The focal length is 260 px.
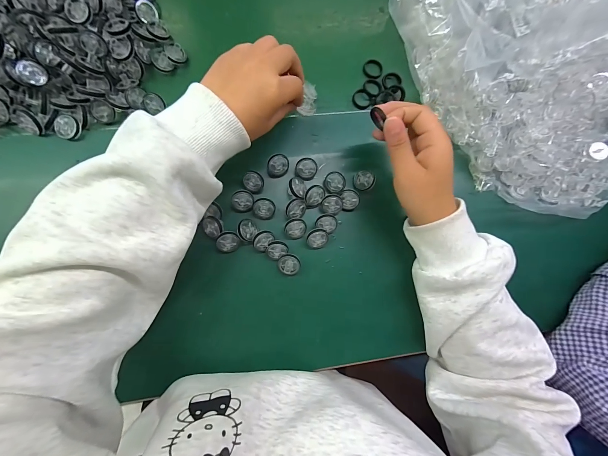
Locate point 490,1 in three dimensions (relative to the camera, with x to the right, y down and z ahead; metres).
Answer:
(0.218, -0.265, 0.308)

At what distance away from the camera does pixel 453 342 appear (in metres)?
0.276

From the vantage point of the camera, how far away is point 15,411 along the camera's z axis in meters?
0.147

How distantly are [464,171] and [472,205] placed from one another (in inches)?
1.72

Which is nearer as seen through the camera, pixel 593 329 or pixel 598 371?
pixel 598 371

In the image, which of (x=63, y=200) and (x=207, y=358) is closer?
(x=63, y=200)

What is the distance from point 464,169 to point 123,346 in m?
0.408

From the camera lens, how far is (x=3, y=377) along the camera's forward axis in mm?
147

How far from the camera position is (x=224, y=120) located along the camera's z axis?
218 mm

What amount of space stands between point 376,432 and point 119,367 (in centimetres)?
24.5

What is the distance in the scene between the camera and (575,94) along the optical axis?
31.5 centimetres

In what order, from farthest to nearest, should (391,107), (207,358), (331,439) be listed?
(207,358)
(391,107)
(331,439)

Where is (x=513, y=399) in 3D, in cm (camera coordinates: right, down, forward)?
(20.4, 16.7, 25.6)

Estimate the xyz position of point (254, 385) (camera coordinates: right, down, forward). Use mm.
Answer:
(-45, 142, 238)

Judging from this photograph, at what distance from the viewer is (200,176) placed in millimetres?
212

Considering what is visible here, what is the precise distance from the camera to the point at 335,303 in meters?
0.308

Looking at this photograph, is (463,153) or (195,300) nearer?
(195,300)

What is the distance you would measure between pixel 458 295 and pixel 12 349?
0.341 metres

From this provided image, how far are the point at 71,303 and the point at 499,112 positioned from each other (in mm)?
461

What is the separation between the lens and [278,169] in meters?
0.301

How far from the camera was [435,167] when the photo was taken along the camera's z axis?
0.233m

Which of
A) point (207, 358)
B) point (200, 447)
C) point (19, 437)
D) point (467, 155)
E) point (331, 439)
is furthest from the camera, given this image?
point (467, 155)

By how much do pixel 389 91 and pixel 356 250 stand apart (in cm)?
20.5
